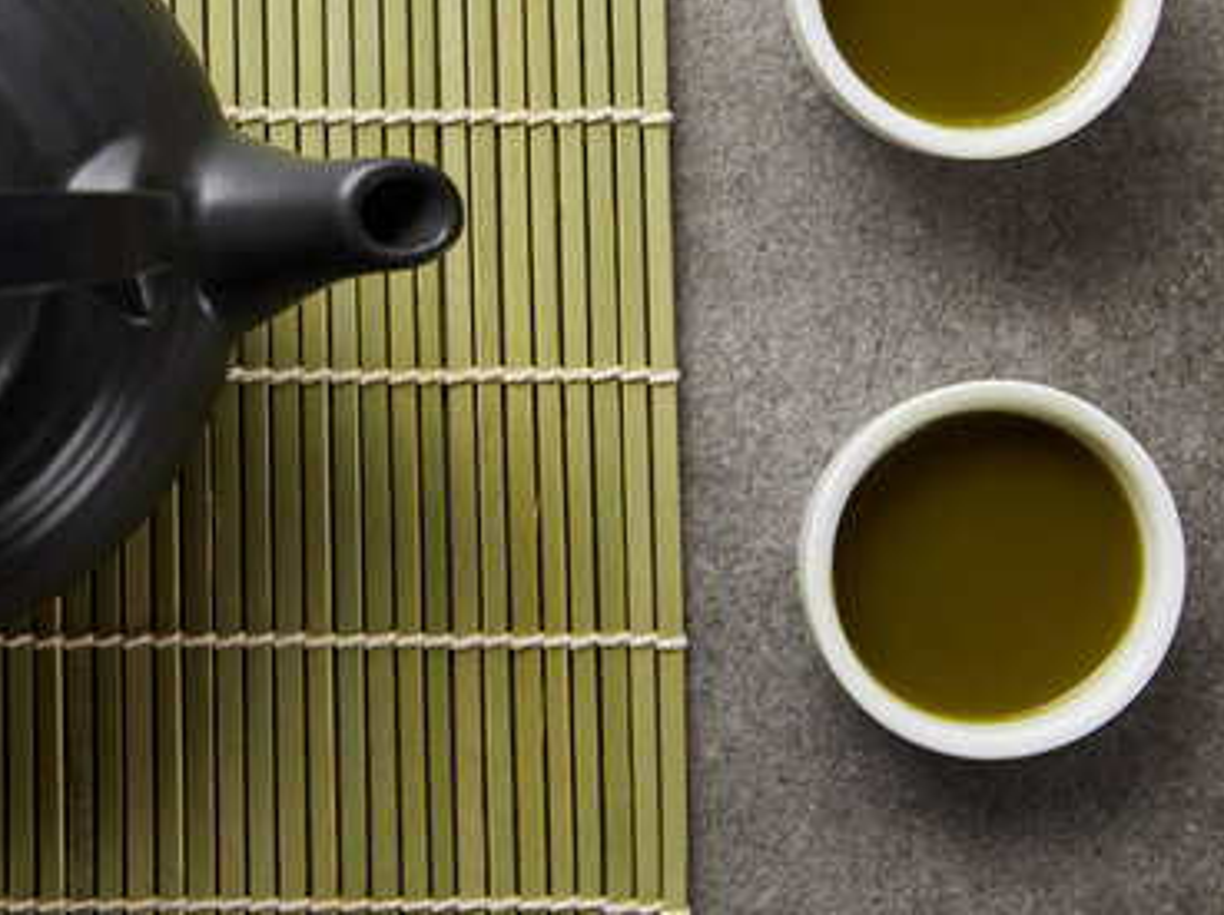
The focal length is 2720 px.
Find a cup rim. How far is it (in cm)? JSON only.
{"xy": [1106, 674], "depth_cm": 56.4}
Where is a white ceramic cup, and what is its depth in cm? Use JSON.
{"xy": [1109, 51], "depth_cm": 56.3}
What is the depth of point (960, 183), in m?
0.581
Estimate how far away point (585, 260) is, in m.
0.573
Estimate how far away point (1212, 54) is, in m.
0.583
